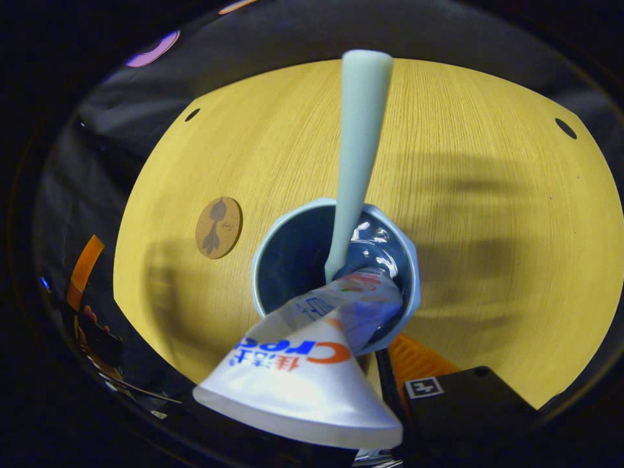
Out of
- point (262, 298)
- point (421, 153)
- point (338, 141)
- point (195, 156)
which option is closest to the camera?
point (262, 298)

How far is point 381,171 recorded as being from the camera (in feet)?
0.594

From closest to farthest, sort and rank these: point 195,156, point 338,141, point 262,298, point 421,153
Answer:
point 262,298 → point 421,153 → point 338,141 → point 195,156

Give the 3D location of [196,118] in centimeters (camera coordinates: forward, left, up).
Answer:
(39.0, 31.1, 32.7)

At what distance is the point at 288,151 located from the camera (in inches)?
9.09

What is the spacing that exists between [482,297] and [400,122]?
0.218m

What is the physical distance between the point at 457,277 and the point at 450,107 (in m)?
0.228

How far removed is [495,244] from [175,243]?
15.50 inches

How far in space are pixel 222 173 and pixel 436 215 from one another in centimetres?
27.0

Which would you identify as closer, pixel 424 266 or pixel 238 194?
pixel 424 266

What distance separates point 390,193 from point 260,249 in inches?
5.14

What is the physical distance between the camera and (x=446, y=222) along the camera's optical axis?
5.78 inches

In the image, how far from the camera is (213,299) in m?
0.220

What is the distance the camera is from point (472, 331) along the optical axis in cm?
11.4

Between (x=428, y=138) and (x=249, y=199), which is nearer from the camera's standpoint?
(x=428, y=138)

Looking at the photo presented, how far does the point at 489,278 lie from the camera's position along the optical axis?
0.120 metres

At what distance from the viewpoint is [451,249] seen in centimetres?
14.0

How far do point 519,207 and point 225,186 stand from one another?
1.105 feet

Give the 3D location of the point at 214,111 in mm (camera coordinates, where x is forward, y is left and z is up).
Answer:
(361, 241, 315)

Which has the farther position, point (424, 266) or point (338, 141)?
point (338, 141)

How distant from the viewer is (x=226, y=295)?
213 millimetres

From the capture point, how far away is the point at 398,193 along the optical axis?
0.170m

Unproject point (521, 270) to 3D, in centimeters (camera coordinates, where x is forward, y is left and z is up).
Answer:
(10.7, -17.6, -3.4)
